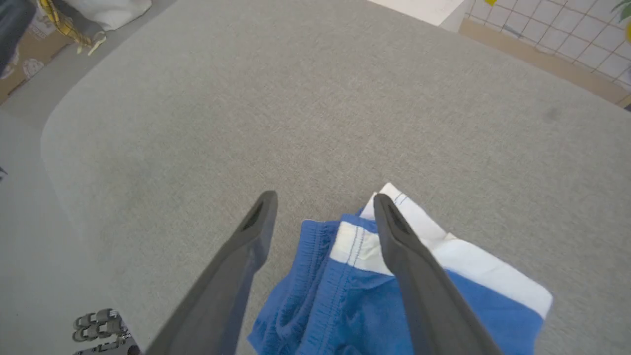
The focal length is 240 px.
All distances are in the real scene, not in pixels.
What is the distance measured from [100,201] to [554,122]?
0.489 metres

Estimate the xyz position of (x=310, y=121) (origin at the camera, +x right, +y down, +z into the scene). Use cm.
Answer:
(-0.5, -5.7, 25.6)

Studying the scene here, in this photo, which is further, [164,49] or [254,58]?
[164,49]

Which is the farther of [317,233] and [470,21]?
[470,21]

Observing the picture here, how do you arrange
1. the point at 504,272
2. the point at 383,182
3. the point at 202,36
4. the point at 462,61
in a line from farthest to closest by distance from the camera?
the point at 202,36, the point at 462,61, the point at 383,182, the point at 504,272

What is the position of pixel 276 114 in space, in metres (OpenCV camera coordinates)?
(-0.042, -0.068, 0.267)

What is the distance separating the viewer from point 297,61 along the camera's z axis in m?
0.296

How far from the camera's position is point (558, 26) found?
54.0cm

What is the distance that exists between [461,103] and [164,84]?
36.2 centimetres

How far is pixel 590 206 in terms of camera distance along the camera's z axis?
0.613ft

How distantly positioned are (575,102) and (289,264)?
322 millimetres

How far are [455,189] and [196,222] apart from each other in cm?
24.0

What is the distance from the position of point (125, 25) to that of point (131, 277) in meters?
1.429

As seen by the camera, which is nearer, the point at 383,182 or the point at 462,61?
the point at 383,182

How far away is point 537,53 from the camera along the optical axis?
615 millimetres

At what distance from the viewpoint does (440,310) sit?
0.060 metres

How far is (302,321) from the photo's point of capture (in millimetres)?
158

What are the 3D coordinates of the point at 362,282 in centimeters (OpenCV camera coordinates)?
(3.2, 7.1, 16.2)

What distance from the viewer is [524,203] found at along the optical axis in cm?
19.4

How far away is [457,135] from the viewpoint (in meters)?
0.227

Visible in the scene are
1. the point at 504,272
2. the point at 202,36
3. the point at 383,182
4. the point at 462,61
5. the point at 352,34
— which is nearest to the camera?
the point at 504,272

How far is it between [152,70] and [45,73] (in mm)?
1389

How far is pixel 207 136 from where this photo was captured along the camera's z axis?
272mm
